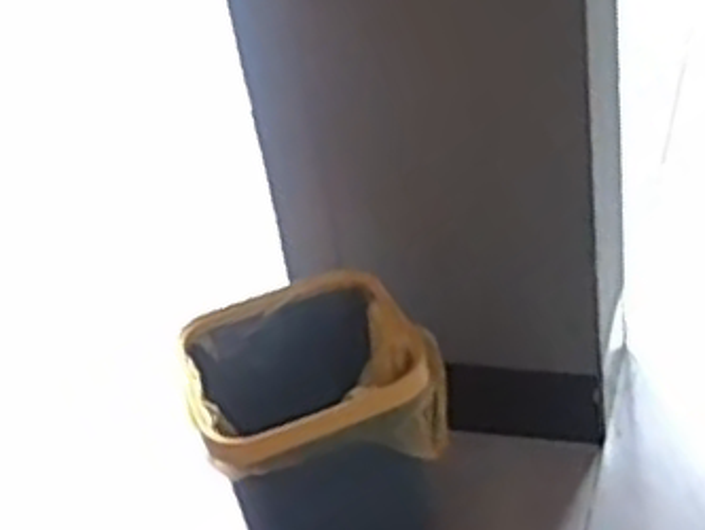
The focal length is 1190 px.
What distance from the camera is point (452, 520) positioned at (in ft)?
4.476

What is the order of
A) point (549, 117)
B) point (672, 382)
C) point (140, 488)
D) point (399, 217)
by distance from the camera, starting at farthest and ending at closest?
point (672, 382)
point (140, 488)
point (399, 217)
point (549, 117)

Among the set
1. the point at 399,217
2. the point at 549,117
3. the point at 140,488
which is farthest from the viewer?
the point at 140,488

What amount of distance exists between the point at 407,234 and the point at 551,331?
20.4cm

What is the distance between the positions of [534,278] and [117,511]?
603 mm

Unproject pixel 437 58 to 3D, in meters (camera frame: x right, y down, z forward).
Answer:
(0.089, -0.216, 1.241)

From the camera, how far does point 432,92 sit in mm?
1268

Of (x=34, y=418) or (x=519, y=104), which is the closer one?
(x=519, y=104)

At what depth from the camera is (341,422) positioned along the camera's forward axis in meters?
1.151

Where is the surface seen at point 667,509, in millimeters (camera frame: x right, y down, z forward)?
(370, 287, 1374)

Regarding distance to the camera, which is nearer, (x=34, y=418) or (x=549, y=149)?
(x=549, y=149)

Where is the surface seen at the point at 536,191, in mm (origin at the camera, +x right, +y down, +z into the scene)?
(203, -80, 1298)

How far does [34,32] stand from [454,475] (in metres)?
1.581

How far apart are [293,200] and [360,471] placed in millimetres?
351

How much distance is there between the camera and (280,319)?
4.412ft

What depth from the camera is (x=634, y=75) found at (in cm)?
258.5

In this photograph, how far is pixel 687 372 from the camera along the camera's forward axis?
7.278 feet

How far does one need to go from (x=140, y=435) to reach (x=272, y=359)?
1.142 ft

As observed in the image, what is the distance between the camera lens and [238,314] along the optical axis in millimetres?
1331

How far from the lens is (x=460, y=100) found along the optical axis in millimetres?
1263

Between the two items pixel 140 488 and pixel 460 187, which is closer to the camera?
pixel 460 187

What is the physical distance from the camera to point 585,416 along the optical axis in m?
1.427

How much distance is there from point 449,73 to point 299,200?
248mm
